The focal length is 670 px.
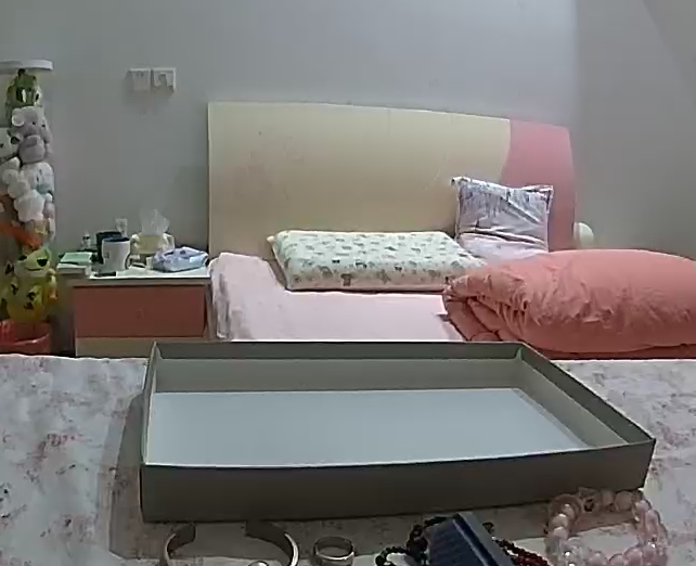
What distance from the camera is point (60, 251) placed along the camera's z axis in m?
2.266

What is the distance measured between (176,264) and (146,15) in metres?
0.922

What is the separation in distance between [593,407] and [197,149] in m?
2.088

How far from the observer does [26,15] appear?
2.085 meters

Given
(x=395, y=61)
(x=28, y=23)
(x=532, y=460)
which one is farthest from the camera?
(x=395, y=61)

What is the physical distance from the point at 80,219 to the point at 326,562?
2.224 meters

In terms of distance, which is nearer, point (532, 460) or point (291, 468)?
point (291, 468)

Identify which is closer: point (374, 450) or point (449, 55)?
point (374, 450)

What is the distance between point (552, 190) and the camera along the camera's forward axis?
2632mm

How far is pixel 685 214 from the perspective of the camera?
295.5cm

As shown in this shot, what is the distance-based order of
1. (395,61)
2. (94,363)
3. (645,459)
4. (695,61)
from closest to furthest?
(645,459) < (94,363) < (395,61) < (695,61)

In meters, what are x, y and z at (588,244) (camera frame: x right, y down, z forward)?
(1.017, -0.168, 2.675)

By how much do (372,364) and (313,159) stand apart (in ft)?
6.291

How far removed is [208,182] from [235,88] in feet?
1.207

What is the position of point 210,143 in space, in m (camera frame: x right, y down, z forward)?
(-0.469, -0.495, 2.298)

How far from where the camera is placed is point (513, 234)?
2.482m

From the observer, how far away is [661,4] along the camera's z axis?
274.4 cm

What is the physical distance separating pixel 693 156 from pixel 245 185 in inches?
85.70

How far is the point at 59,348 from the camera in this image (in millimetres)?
2101

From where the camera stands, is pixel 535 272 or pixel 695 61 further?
pixel 695 61

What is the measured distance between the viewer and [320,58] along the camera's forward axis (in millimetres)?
2399

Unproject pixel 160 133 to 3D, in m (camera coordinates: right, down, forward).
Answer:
(-0.653, -0.544, 2.303)

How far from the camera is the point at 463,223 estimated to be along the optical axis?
8.130ft
